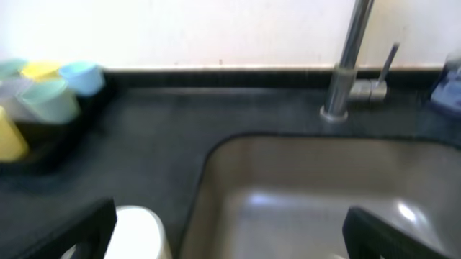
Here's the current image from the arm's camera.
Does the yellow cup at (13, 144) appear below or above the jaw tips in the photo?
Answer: above
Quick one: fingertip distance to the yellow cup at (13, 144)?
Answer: ~40.7 centimetres
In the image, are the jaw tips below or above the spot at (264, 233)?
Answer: above
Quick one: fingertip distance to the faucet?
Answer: ~31.8 centimetres
